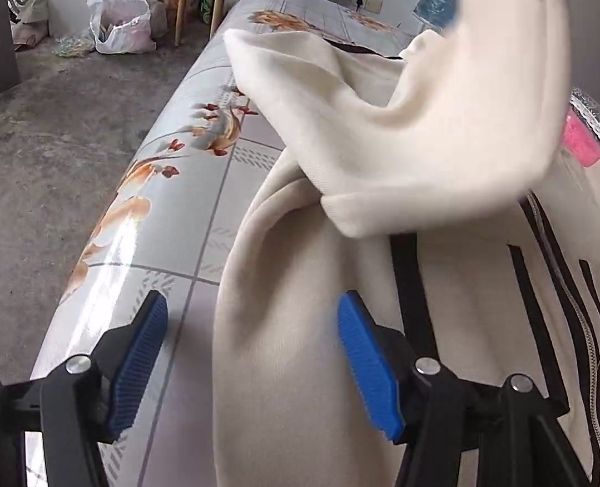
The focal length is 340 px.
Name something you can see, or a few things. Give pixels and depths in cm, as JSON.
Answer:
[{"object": "cream zip-up jacket", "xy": [499, 320], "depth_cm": 17.1}]

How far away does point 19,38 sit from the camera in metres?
0.90

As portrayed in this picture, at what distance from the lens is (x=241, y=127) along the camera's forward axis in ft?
0.66

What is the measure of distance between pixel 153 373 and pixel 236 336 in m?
0.03

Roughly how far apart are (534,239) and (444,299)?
13.7 cm

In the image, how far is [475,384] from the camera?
0.08 meters

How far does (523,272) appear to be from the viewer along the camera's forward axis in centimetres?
20.4

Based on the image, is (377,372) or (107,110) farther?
(107,110)

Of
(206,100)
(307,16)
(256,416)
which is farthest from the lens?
(307,16)

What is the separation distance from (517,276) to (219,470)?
209 mm

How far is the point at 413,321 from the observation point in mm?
153

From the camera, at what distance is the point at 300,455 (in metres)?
0.10

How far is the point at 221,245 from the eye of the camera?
148 mm

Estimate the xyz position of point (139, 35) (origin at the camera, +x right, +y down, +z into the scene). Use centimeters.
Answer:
(-60.0, -80.7, 104.0)

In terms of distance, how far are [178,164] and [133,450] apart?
0.461 feet

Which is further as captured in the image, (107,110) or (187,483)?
(107,110)

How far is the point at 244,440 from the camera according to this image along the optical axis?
10.0 centimetres

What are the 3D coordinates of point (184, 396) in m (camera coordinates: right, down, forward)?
(-0.039, 0.055, 0.108)
